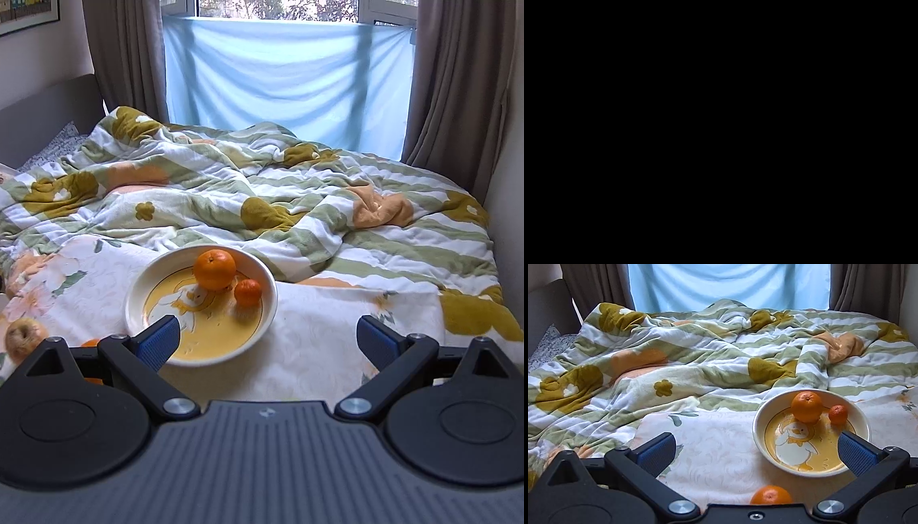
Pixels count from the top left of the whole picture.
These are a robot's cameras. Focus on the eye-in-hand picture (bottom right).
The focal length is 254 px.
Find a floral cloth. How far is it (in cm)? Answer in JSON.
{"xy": [719, 445], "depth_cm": 41.6}
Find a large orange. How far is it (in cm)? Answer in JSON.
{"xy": [806, 406], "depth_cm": 42.2}
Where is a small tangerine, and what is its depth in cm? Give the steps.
Position in the image: (838, 414)
Edges: (837, 404), (837, 426)
Size in pixels = 426 - 404 = 22 px
Actual size ≈ 3.8 cm
Distance from the camera = focal length × actual size / size in pixels = 254 × 3.8 / 22 = 43.9 cm
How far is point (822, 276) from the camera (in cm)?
149.5
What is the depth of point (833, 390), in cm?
80.8
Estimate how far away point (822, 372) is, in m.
0.859
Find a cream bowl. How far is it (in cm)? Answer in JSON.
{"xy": [860, 416], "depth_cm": 41.3}
